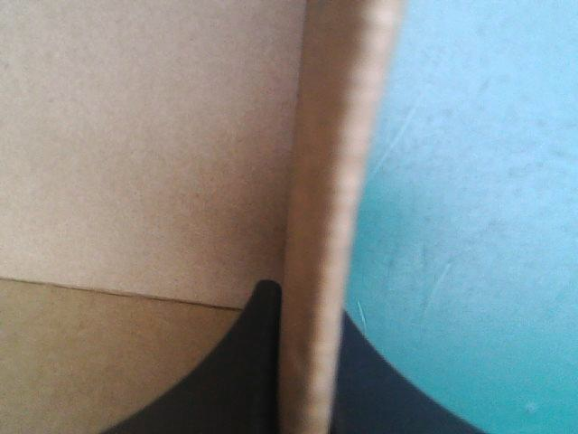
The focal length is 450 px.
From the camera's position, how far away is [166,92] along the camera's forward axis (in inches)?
6.00

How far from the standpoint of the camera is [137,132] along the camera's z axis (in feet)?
0.513

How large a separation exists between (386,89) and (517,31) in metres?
0.044

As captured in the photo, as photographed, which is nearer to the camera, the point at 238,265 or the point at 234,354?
the point at 234,354

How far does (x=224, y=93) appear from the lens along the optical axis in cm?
15.2

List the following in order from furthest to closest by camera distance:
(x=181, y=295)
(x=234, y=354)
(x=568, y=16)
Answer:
(x=181, y=295), (x=568, y=16), (x=234, y=354)

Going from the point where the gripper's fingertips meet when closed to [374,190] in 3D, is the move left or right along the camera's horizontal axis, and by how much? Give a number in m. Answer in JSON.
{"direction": "right", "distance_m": 0.029}

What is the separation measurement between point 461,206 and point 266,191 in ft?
0.224

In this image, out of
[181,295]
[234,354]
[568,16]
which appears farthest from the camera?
[181,295]

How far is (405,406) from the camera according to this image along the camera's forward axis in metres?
0.067

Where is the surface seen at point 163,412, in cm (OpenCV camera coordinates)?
(-1.8, 3.0, 6.3)

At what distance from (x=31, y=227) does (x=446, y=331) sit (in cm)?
15.8

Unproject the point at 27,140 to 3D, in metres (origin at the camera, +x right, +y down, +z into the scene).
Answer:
(-0.091, -0.019, 0.158)

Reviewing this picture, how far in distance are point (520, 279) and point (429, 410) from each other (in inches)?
4.53

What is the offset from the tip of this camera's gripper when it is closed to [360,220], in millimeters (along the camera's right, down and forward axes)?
(25, -23, 38)

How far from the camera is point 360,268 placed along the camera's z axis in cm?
16.4

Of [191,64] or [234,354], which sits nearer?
[234,354]

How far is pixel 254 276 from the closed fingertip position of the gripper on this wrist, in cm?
4.6

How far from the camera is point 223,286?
0.551ft

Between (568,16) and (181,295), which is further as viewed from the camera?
(181,295)

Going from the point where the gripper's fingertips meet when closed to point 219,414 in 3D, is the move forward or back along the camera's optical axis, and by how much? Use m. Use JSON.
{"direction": "back", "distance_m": 0.059}

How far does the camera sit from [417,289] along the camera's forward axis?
0.541 feet

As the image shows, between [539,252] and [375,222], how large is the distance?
0.059 m

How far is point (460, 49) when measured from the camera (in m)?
0.145

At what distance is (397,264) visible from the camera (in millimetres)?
163

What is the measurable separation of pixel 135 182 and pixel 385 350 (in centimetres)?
11.2

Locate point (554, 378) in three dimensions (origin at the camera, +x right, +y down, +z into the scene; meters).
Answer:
(0.101, 0.069, 0.170)
